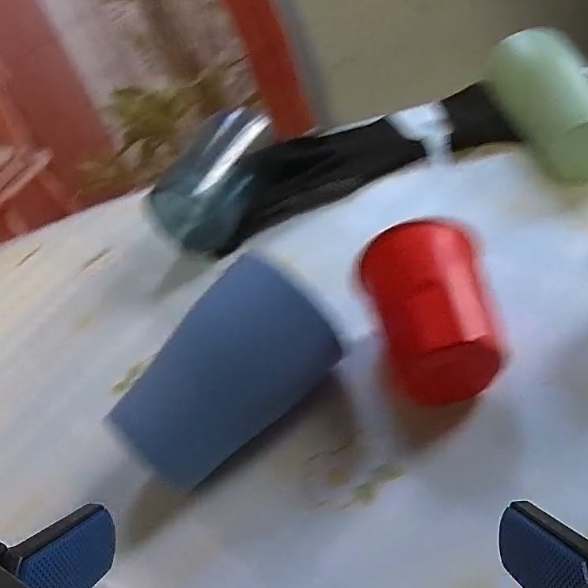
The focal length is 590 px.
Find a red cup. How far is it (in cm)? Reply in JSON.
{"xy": [434, 311], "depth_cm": 23.8}
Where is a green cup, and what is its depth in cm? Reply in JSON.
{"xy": [557, 113], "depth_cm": 31.5}
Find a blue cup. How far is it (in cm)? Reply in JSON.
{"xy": [229, 382], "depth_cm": 24.9}
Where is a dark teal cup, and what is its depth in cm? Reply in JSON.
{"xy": [209, 184], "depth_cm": 37.0}
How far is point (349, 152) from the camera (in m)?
0.422
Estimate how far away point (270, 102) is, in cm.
103.2
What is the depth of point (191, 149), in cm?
39.2
